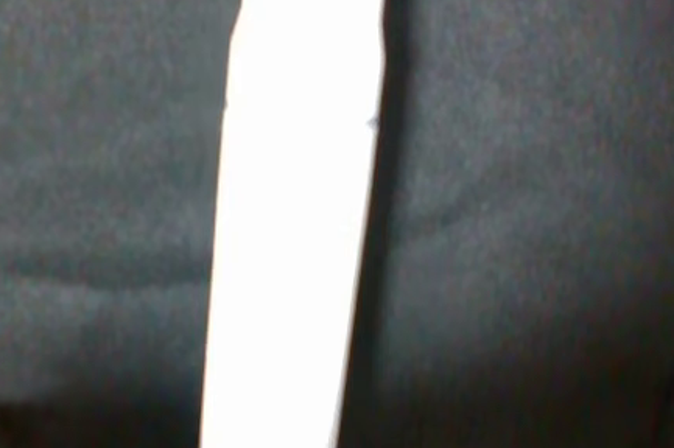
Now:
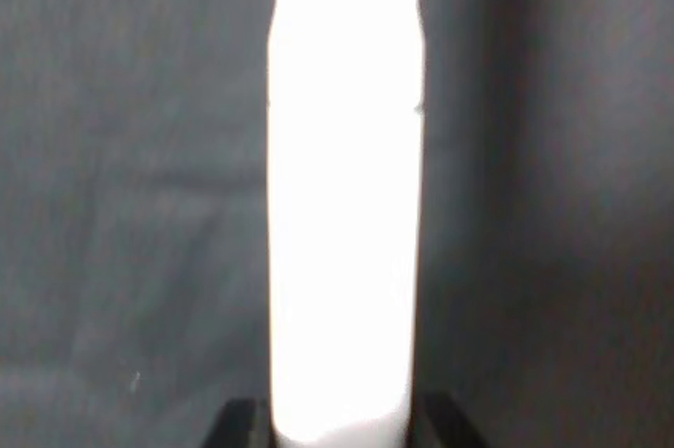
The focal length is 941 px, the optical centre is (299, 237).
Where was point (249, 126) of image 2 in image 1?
[157, 188]
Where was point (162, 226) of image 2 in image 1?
[29, 330]
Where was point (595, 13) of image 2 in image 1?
[657, 34]
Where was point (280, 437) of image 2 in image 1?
moved
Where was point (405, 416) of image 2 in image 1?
on the gripper
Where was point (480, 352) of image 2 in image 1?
out of view
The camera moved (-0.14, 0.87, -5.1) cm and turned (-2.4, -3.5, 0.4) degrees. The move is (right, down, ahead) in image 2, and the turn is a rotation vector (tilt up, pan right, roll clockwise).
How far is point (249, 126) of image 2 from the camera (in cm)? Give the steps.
Same point in image 1: (157, 188)
Lens distortion: small
Without the rotation = (157, 188) rotated by (2.4, 3.5, -0.4) degrees = (215, 150)
Parallax in x = 215 - 249 = -34 px
Pixels from centre = 215 - 299 = -84 px
Depth = (focal length * move right - pixels from centre * move ahead) / parallax = (941 * (-0.14) - (-84) * (-5.1)) / (-34) = (-131.74 - 428.4) / (-34) = -560.14 / (-34) = 16.5 cm
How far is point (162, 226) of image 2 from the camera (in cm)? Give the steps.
Same point in image 1: (29, 330)
Lens distortion: small
Without the rotation = (29, 330) rotated by (2.4, 3.5, -0.4) degrees = (91, 291)
Parallax in x = 91 - 162 = -71 px
Pixels from centre = 91 - 299 = -208 px
Depth = (focal length * move right - pixels from centre * move ahead) / parallax = (941 * (-0.14) - (-208) * (-5.1)) / (-71) = (-131.74 - 1060.8) / (-71) = -1192.54 / (-71) = 16.8 cm
